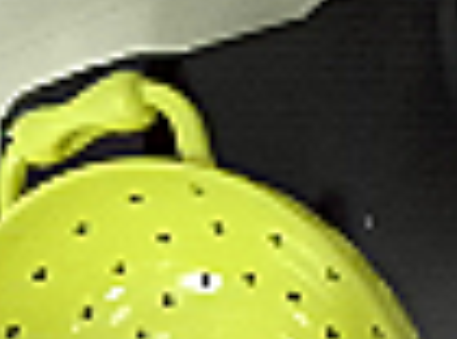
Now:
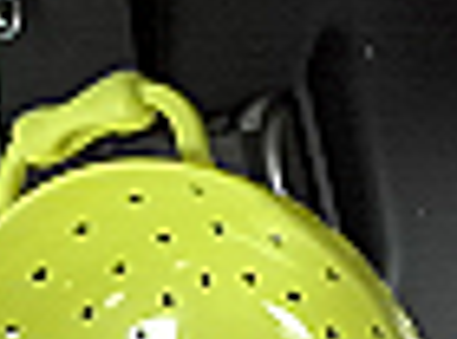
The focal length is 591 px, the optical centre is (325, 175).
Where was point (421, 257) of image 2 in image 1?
out of view
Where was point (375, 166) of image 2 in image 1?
out of view
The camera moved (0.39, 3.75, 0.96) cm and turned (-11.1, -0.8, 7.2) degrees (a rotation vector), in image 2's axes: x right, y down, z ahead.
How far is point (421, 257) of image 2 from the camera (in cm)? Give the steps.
In image 1: out of view, so can't triangulate
Estimated depth: about 42.8 cm
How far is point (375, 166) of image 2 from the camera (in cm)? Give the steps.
In image 1: out of view, so can't triangulate
Estimated depth: about 44.0 cm
